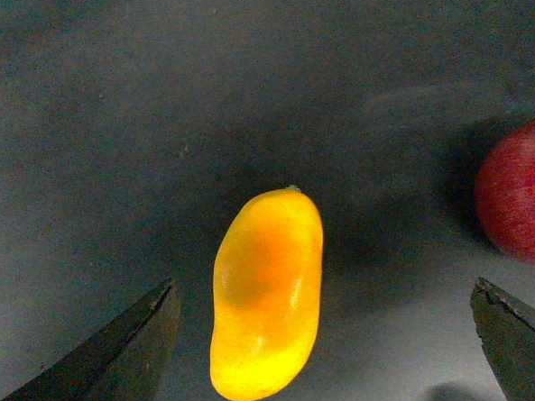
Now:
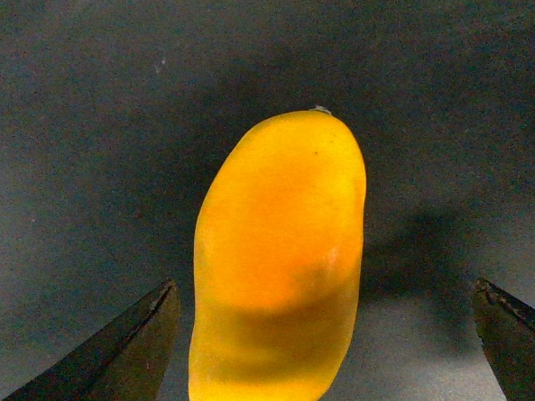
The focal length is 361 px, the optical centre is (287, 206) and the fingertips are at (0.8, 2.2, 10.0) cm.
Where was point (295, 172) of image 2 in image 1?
[275, 231]
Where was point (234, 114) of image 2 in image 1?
[235, 187]
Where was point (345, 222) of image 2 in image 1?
[308, 260]
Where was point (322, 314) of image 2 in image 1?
[294, 317]
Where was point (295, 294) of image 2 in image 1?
[277, 306]
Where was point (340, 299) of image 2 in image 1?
[305, 308]
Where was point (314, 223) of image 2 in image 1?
[287, 262]
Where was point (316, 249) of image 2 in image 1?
[290, 278]
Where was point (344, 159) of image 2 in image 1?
[306, 220]
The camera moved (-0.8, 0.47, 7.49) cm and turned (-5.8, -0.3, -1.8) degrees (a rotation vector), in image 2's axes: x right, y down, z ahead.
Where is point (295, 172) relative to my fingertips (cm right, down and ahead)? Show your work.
Same point in image 1: (275, 231)
Lens distortion: small
Corrected for the turn = (275, 231) rotated by (5.8, 0.3, 1.8) degrees = (277, 194)
Disparity in y = 194 - 172 = 22 px
Pixels from centre = 194 - 206 = -12 px
Depth = (focal length * move down - pixels from centre * move ahead) / disparity = (361 * 0.47 - (-12) * 7.49) / 22 = (169.67 - (-89.88)) / 22 = 259.55 / 22 = 11.8 cm
Right of the camera = (x - centre x) * depth / focal length = (295 - 287) * 11.8 / 361 = 0.3 cm
Down from the camera = (y - centre y) * depth / focal length = (172 - 206) * 11.8 / 361 = -1.1 cm
From the fingertips = (right, down, depth) - fingertips = (0.3, -1.1, 11.8) - (0.8, 2.2, 10.0) = (-0.5, -3.3, 1.8) cm
Is that point where the fingertips would close? no
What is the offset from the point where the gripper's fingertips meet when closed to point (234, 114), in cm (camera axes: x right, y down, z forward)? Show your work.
Same point in image 1: (235, 187)
Lens distortion: small
Corrected for the turn = (235, 187) rotated by (5.8, 0.3, 1.8) degrees = (238, 148)
Disparity in y = 148 - 114 = 34 px
Pixels from centre = 148 - 206 = -58 px
Depth = (focal length * move down - pixels from centre * move ahead) / disparity = (361 * 0.47 - (-58) * 7.49) / 34 = (169.67 - (-434.42)) / 34 = 604.09 / 34 = 17.8 cm
Right of the camera = (x - centre x) * depth / focal length = (234 - 287) * 17.8 / 361 = -2.6 cm
Down from the camera = (y - centre y) * depth / focal length = (114 - 206) * 17.8 / 361 = -4.5 cm
From the fingertips = (right, down, depth) - fingertips = (-2.6, -4.5, 17.8) - (0.8, 2.2, 10.0) = (-3.4, -6.7, 7.8) cm
Is that point where the fingertips would close? no
